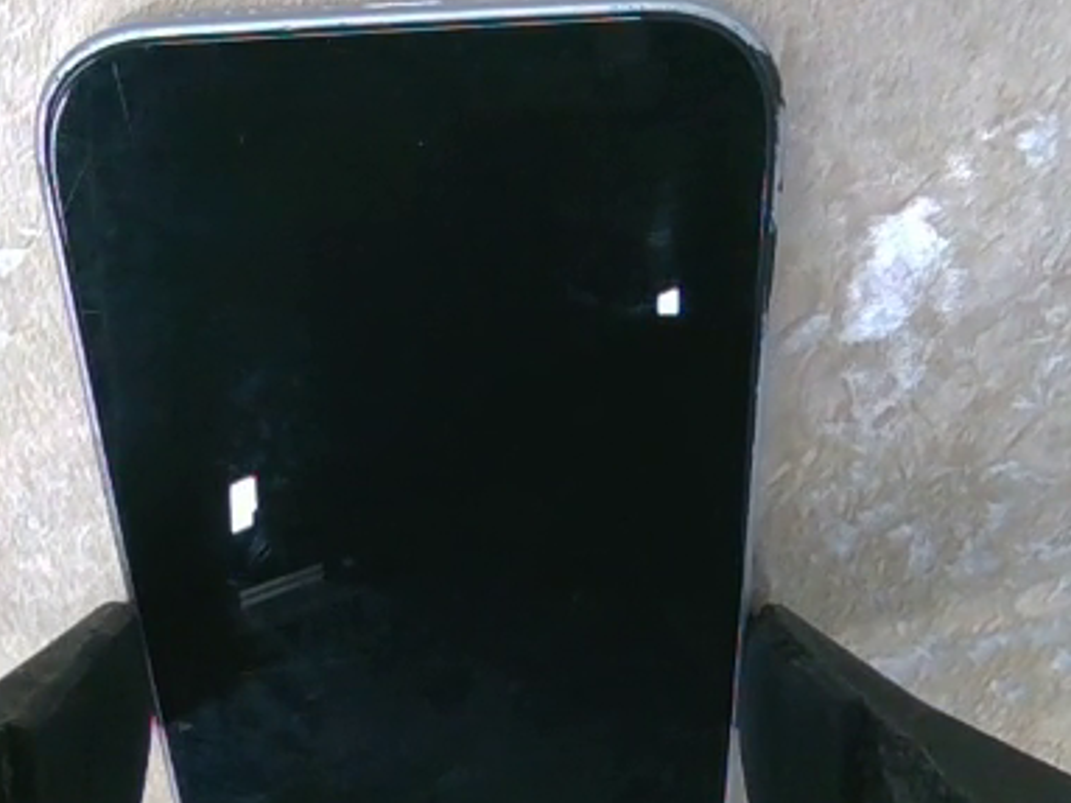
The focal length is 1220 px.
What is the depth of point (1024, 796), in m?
0.088
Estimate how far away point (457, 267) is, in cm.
12.2
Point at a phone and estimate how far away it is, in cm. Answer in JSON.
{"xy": [418, 222], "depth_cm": 11.9}
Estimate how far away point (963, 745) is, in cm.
9.9
